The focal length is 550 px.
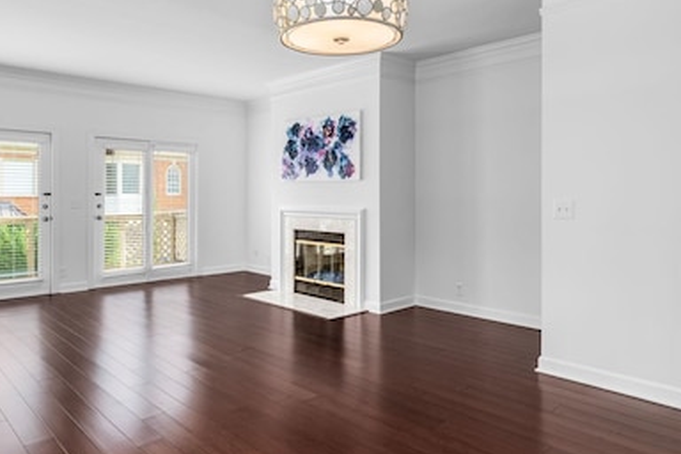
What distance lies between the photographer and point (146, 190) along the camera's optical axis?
7601mm

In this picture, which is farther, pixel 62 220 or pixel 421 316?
pixel 62 220

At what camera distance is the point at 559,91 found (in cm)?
387

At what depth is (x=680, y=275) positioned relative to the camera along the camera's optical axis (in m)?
3.36

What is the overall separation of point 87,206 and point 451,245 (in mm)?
4605

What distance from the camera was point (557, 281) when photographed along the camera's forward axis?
3.89 m

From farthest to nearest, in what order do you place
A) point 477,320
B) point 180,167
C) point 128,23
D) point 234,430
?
point 180,167 → point 477,320 → point 128,23 → point 234,430

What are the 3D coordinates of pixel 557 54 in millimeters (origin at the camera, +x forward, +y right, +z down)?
(3891, 1469, -1167)

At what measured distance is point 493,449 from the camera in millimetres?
2715

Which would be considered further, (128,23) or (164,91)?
(164,91)

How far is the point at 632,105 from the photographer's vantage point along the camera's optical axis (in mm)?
3555

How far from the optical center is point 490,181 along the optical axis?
5667 millimetres

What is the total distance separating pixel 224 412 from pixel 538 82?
4089 millimetres

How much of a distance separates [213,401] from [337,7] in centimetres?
233

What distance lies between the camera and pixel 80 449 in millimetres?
2597

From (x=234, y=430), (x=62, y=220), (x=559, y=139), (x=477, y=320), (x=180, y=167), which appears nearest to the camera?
(x=234, y=430)

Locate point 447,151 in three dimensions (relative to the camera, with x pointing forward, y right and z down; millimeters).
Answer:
(5997, 1138, -795)

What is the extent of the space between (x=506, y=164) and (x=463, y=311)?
1.58 m

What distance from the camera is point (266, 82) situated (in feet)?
23.4

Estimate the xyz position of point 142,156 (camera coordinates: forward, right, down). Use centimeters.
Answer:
(758, -276, -97)

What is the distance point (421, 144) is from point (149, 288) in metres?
3.95

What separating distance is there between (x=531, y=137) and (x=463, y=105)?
2.77 ft

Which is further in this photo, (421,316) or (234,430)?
(421,316)
